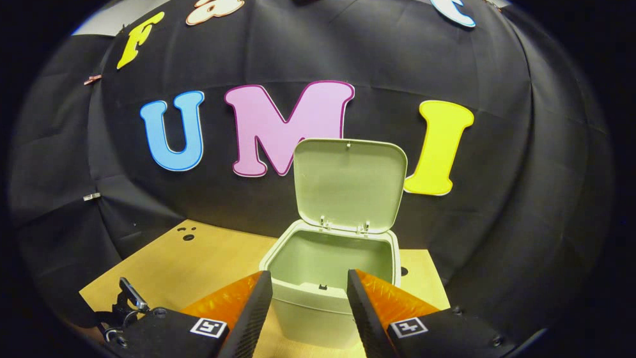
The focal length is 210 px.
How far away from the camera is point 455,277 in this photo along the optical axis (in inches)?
23.31

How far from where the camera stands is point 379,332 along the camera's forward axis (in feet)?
0.211

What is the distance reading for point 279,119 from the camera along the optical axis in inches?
19.58

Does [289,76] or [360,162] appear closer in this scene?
[360,162]

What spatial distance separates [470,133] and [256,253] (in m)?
0.797

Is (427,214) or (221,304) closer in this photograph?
(221,304)

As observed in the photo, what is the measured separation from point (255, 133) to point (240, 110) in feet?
0.286

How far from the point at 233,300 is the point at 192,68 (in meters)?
0.685

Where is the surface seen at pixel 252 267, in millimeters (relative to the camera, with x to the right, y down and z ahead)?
(-208, 322, 582)

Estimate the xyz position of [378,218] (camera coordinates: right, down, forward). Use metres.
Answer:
(0.108, 0.079, 0.351)

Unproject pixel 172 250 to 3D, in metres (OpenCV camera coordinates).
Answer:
(-0.563, 0.307, 0.602)

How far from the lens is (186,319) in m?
0.056

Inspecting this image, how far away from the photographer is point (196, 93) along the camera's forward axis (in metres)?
0.488

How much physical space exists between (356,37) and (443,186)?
50.6 centimetres

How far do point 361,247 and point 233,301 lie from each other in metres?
0.339

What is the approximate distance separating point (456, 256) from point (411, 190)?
40.3cm

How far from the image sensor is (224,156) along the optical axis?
57.4 centimetres

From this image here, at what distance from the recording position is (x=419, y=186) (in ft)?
1.688

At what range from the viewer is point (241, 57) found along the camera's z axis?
1.450ft

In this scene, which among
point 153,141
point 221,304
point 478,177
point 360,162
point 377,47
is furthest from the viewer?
point 153,141

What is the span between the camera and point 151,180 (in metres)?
0.660

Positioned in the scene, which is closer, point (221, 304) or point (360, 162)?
point (221, 304)

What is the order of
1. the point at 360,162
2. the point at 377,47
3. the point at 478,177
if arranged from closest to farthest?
the point at 360,162, the point at 377,47, the point at 478,177
